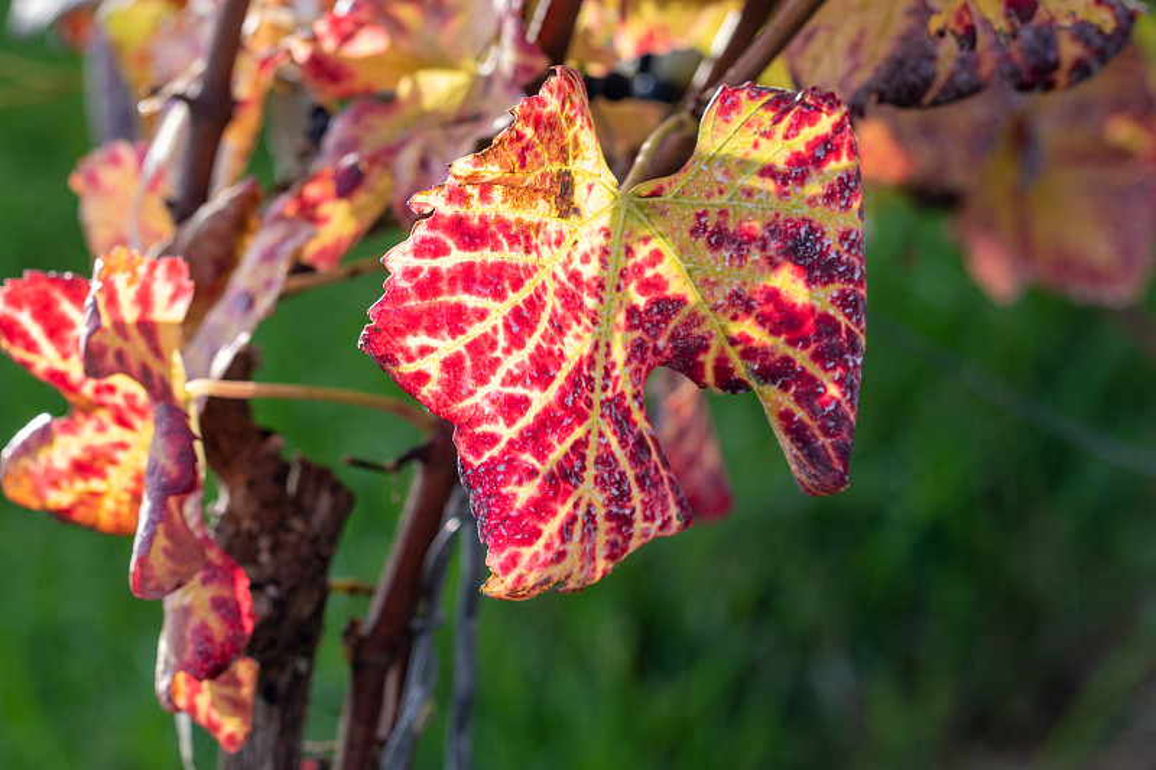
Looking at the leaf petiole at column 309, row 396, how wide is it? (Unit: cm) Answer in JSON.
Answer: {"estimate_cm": 0.3}
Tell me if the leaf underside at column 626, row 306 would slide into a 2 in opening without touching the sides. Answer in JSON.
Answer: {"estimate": false}
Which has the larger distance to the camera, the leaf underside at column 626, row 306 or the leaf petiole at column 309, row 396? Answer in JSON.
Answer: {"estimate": "leaf petiole"}
